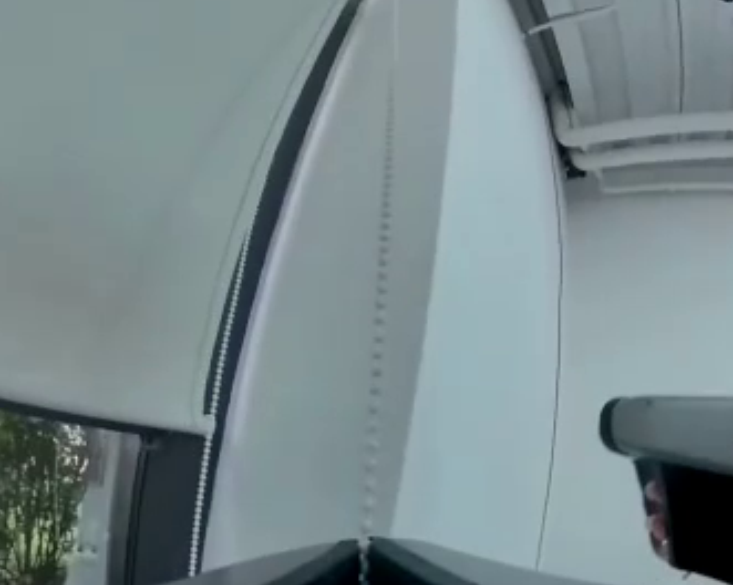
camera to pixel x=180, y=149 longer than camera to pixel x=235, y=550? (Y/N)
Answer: Y
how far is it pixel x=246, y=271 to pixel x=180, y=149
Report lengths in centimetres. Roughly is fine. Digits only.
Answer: 15
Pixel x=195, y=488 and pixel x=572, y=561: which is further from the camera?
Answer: pixel x=572, y=561
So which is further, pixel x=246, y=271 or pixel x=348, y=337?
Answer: pixel x=246, y=271
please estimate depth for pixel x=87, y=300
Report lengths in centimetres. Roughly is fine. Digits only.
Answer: 25
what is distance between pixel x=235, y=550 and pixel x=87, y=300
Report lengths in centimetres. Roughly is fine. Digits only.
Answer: 27
